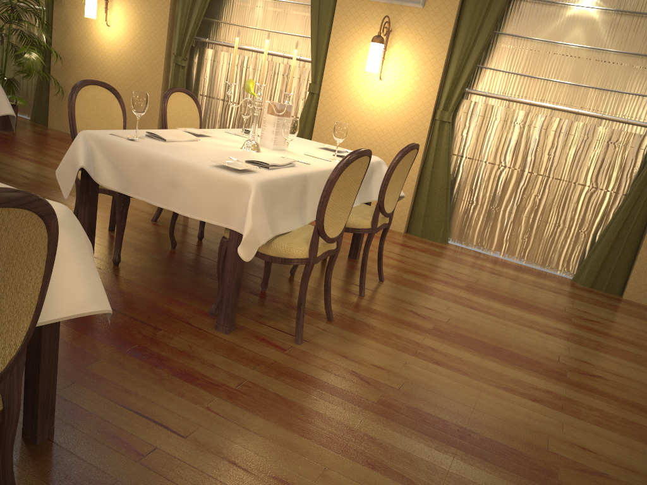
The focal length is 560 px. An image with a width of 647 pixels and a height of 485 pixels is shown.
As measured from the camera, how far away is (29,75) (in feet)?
20.1

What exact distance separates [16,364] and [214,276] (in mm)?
2071

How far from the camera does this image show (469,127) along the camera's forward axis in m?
4.89

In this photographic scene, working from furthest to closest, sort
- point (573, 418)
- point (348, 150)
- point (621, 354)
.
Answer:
point (348, 150), point (621, 354), point (573, 418)

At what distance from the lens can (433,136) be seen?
4.87 metres

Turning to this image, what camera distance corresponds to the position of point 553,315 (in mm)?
3757

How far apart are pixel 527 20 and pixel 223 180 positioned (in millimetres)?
3364

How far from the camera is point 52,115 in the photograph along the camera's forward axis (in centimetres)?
670

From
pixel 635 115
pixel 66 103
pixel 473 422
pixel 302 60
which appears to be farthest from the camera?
pixel 66 103

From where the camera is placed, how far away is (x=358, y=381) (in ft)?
8.06

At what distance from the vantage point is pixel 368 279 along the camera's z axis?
12.3 feet

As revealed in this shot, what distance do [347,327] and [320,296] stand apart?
390 millimetres

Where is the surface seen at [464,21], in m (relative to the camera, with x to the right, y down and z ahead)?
(1.16, -1.81, 4.59)

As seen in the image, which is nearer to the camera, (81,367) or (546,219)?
(81,367)

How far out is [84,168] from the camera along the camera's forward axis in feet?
8.45

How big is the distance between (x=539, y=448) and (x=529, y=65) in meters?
3.43

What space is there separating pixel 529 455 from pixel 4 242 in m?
1.97

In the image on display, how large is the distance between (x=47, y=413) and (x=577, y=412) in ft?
7.20

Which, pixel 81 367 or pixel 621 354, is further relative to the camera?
pixel 621 354

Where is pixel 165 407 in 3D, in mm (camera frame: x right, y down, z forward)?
(-572, 595, 2026)

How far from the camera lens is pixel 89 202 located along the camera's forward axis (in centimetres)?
285

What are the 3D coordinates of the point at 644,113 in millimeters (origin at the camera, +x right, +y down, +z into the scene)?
(2495, -1000, 4359)

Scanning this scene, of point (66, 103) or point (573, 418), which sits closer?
point (573, 418)
